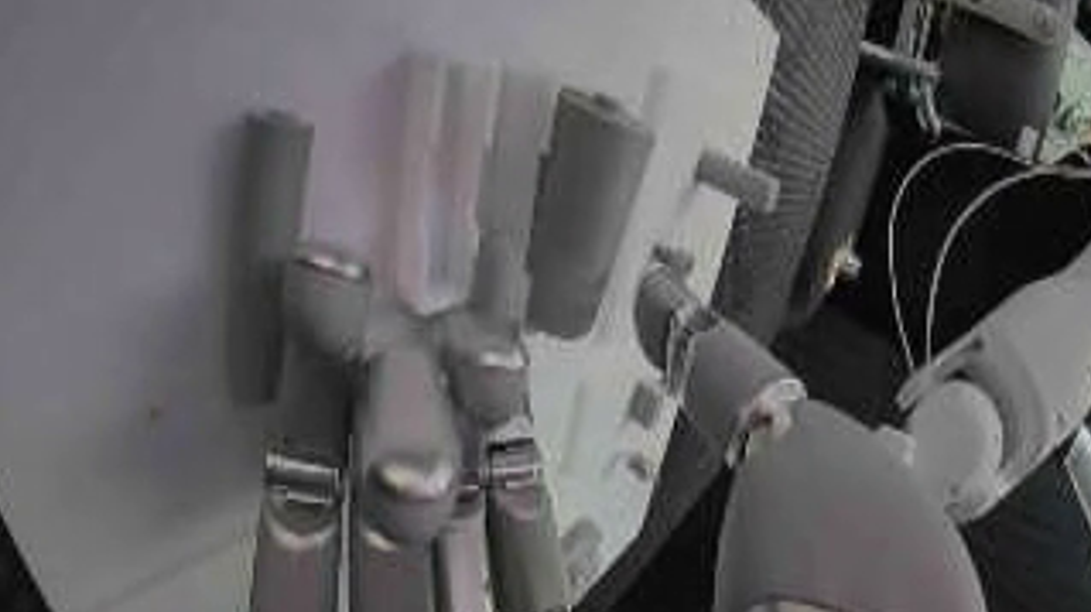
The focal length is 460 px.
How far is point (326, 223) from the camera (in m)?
0.100
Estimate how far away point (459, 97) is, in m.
0.115
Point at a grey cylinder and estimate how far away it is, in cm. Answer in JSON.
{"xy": [596, 152], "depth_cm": 12.4}
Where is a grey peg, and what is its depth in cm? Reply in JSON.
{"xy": [743, 186], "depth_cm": 21.6}
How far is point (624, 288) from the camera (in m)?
0.222
